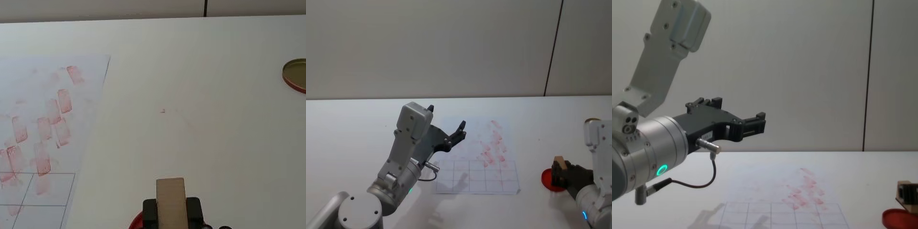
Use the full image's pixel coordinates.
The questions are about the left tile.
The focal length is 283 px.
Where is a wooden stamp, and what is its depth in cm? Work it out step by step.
Pixel: (171, 202)
Endpoints: (158, 221), (188, 220)
Size in pixels = sqrt((188 - 158)^2 + (221 - 220)^2) = 30 px
Real size ≈ 1.7 cm
Depth = focal length * real size / size in pixels = 283 * 1.7 / 30 = 16.0 cm
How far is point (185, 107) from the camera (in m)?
0.313
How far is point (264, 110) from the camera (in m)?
0.308
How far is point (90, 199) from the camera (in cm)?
25.0
